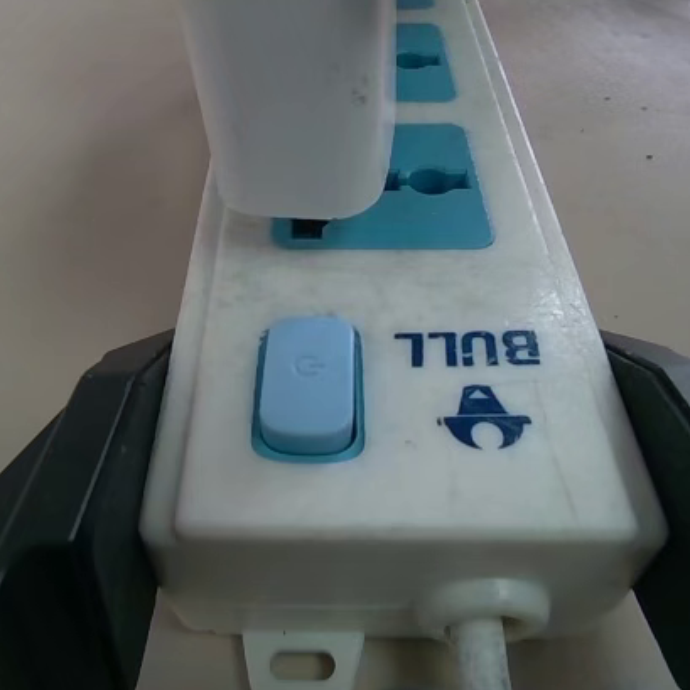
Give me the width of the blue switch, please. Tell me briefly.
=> I'd say 1.3 cm.
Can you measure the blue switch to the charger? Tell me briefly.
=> Around 3.8 cm, point to point.
